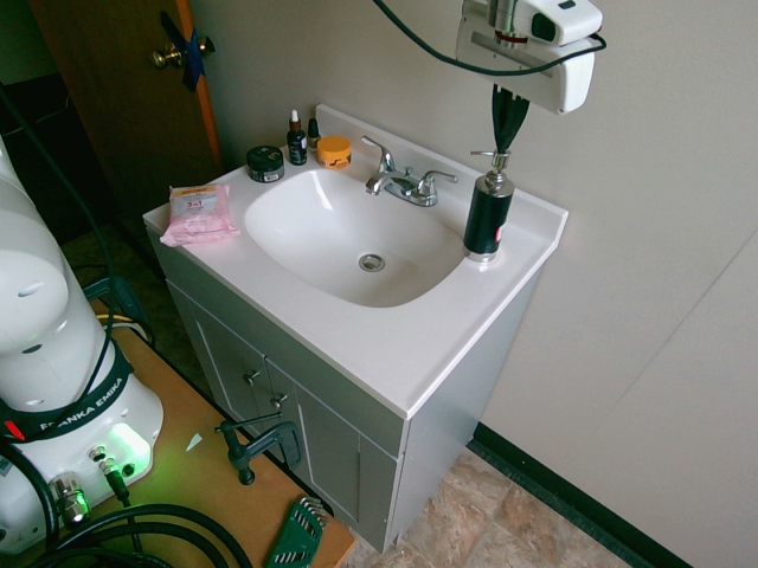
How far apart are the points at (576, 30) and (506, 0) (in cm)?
8.4
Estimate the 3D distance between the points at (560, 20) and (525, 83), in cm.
9.2
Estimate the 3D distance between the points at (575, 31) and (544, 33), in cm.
3.2
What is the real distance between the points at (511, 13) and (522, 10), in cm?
1.5
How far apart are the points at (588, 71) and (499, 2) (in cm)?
12.5
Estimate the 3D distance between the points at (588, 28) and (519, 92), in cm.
11.3
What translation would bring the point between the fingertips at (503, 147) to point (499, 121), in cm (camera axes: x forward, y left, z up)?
-3.2, 1.5, 2.7
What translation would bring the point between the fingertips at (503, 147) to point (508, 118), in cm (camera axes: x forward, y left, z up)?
-4.9, 0.7, 2.4
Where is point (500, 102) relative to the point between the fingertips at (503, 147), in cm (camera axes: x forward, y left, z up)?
-5.0, 1.8, 4.6
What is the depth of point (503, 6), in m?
0.512
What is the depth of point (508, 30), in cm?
53.7
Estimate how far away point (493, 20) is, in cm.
53.6
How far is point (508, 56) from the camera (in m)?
0.570
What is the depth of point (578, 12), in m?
0.486
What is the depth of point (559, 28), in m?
0.482
